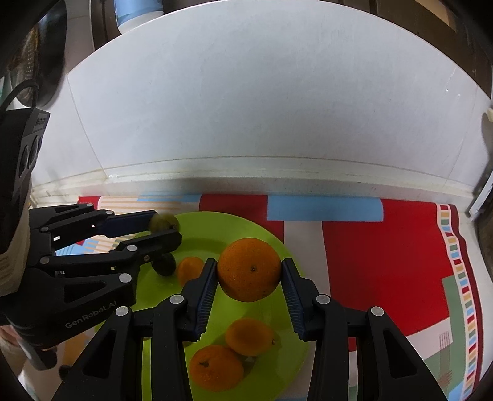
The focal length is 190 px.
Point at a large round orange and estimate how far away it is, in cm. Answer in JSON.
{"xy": [249, 266], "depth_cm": 10.2}
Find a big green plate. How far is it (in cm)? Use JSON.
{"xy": [208, 233], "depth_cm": 20.2}
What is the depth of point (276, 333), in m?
0.13
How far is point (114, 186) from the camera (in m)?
0.25
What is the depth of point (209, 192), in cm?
24.1
